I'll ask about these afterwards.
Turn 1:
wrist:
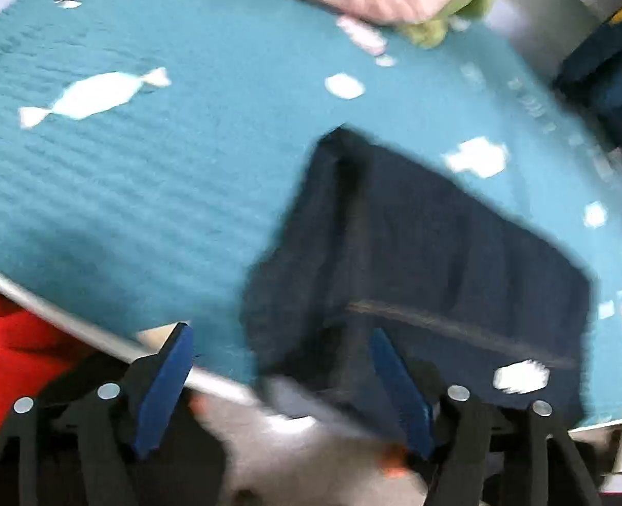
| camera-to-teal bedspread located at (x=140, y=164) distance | 23.4 cm |
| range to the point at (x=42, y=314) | 17.5 cm |
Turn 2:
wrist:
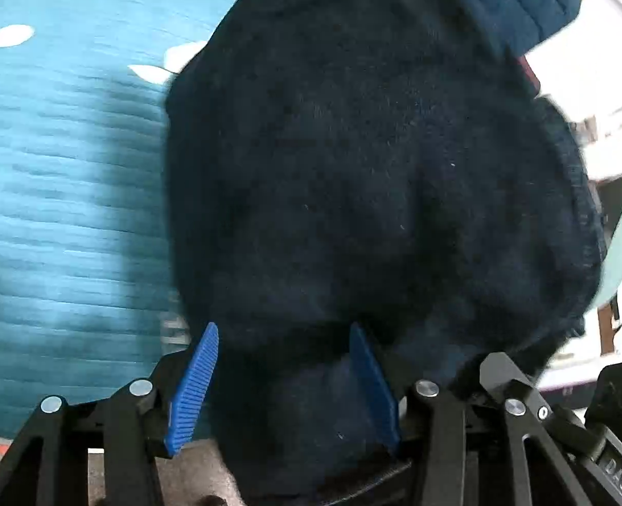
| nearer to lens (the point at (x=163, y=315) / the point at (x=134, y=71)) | the point at (x=163, y=315) |
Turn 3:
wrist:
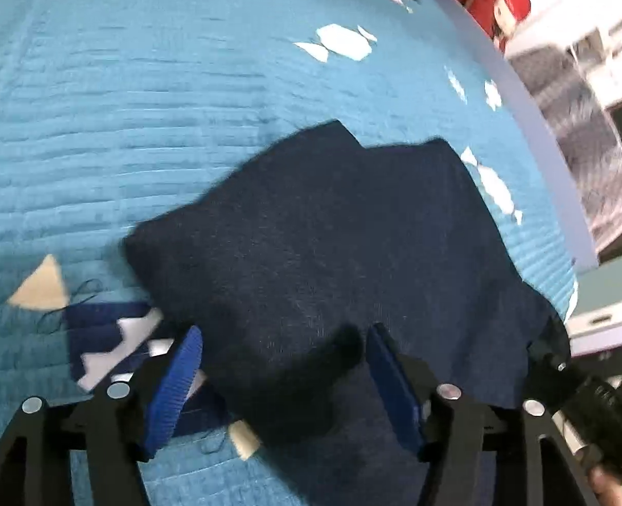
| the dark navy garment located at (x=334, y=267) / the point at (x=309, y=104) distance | 15.2 cm |
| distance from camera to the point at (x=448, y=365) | 20.7 cm |
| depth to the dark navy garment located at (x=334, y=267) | 18.1 cm |
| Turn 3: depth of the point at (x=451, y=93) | 43.7 cm |
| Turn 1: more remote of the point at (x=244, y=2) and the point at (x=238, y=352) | the point at (x=244, y=2) |
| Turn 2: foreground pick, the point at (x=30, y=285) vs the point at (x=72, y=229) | the point at (x=30, y=285) |
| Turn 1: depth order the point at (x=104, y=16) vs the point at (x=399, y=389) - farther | the point at (x=104, y=16) |
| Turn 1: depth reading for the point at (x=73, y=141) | 21.7 cm |
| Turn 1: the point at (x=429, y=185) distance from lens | 30.4 cm |
